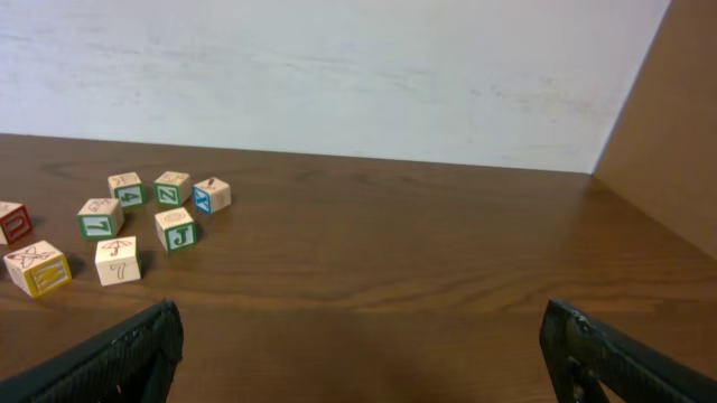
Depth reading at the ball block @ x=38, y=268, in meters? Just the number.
0.289
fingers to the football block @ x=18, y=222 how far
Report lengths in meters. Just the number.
0.413
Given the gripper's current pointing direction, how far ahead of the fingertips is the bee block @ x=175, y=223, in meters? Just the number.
0.241
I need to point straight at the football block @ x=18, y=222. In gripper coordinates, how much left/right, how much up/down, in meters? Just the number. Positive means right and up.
-0.328, -0.093
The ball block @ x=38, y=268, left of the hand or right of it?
left
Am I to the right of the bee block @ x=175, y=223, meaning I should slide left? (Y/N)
Y
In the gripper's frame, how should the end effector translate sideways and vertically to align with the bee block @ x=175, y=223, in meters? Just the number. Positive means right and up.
-0.178, -0.097
